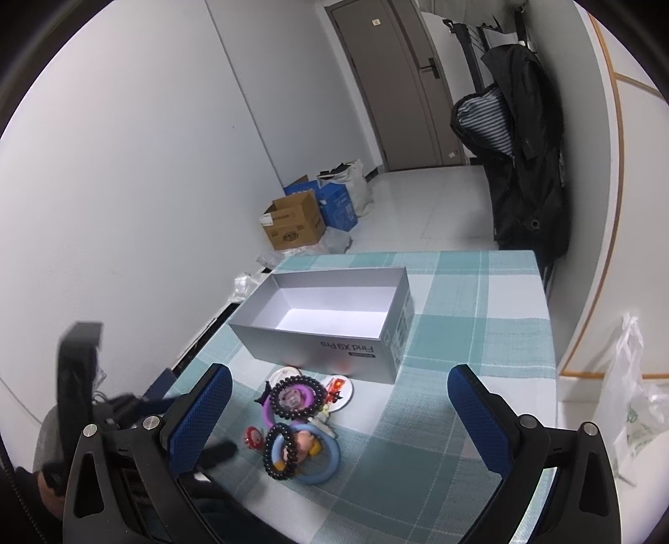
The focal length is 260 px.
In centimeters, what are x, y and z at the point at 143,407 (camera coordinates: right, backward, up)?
(-18.4, -16.8, -10.9)

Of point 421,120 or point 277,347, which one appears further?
point 421,120

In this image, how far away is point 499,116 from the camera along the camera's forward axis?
31.9 cm

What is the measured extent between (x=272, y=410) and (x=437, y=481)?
0.16 meters

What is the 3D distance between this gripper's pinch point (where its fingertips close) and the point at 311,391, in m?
0.11

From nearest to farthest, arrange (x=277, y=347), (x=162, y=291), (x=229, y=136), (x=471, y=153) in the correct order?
1. (x=277, y=347)
2. (x=162, y=291)
3. (x=229, y=136)
4. (x=471, y=153)

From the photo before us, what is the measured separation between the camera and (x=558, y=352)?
38.8 centimetres

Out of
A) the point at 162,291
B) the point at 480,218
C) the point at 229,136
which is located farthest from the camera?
the point at 480,218

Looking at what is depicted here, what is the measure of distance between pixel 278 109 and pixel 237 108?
32.9 cm

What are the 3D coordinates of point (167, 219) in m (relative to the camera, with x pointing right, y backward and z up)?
(-0.723, -0.864, 0.292)

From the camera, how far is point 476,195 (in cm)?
143.3

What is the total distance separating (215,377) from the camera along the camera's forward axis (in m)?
0.09

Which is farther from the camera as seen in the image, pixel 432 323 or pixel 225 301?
pixel 225 301

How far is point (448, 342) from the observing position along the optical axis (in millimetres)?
233

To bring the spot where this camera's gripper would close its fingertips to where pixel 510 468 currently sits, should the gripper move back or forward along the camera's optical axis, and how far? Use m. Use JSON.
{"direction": "back", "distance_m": 0.083}

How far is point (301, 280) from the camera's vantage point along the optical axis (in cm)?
31.9

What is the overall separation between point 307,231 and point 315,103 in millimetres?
1178

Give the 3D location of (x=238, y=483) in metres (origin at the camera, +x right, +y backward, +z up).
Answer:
(-0.092, -0.170, -0.173)

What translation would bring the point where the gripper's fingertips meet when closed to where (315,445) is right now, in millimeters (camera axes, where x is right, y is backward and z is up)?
(-22, -52, -89)

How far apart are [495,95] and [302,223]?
3.250 feet

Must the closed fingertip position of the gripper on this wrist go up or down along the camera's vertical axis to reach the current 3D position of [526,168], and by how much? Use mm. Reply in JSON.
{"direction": "up", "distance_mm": 248}

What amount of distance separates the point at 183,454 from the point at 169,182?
1.15 meters

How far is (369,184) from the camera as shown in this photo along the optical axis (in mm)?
2239

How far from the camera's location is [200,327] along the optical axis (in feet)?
3.42

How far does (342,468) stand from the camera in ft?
0.55

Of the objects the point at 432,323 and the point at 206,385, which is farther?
the point at 432,323

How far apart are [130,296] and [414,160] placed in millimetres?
2499
